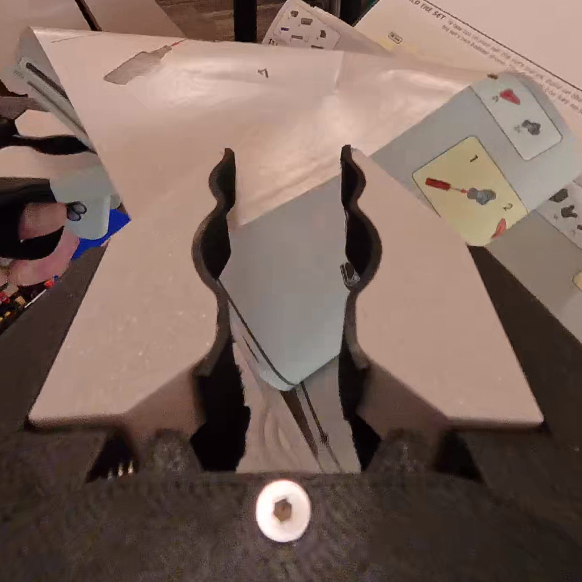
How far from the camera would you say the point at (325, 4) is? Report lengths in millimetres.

About 607 mm from the camera.

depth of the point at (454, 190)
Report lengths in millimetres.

Estimated at 206 mm.

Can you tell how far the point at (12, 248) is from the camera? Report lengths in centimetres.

Approximately 25 cm.

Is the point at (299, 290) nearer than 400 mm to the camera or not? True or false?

True.

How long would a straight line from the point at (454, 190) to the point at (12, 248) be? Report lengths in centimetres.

The distance is about 23 cm.

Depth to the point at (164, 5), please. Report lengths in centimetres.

I'd estimate 274 cm.

